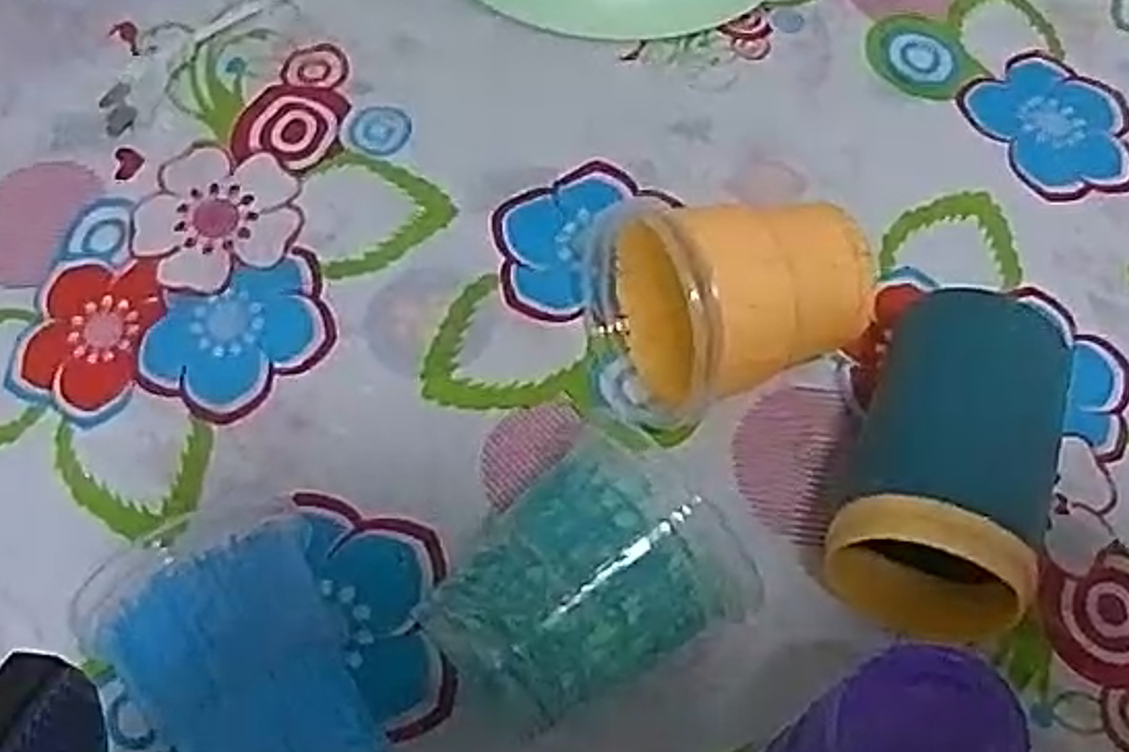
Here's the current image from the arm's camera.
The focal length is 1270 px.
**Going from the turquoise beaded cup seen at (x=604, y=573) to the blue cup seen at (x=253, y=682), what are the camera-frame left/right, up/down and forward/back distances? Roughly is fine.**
9 cm to the left, 3 cm down and 2 cm back

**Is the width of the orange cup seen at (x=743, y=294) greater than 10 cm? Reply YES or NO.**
NO

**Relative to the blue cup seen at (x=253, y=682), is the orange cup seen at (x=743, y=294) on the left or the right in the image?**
Right

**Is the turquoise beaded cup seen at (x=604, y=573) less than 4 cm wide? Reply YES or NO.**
NO

